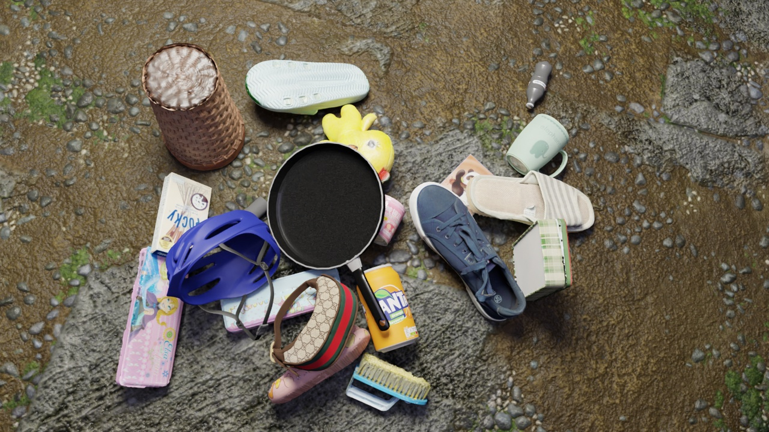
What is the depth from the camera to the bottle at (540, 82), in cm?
114.9
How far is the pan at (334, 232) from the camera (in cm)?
96.2
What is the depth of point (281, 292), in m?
0.961
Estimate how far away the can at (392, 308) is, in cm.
97.2
